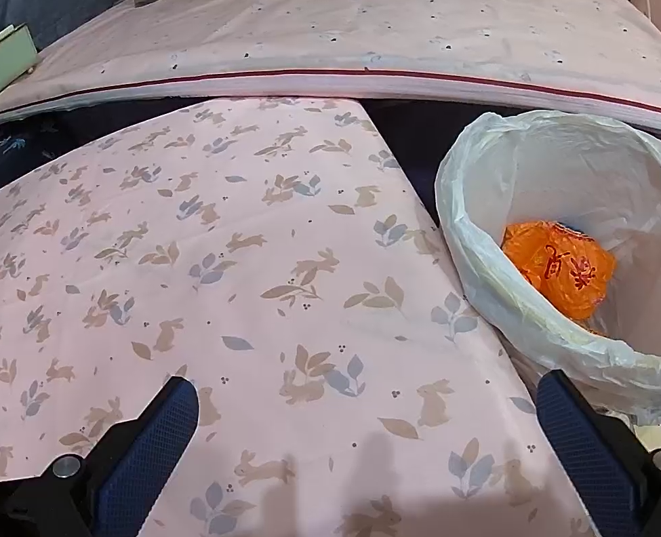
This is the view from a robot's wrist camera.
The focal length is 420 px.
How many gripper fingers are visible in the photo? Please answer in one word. Two
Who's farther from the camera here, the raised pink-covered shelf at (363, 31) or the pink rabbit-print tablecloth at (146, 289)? The raised pink-covered shelf, it's more distant.
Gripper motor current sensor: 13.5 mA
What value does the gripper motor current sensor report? 13.5 mA
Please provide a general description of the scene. A gripper with two dark, textured fingers is positioned over a surface covered in pale pink printed fabric. To the right is a bin with a whitish plastic liner holding a crumpled orange wrapper. Behind them is a raised surface covered in pale pink fabric with a red line along its edge.
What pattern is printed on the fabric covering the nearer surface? The fabric is printed with rabbits and leafy sprigs in muted tan and grey tones.
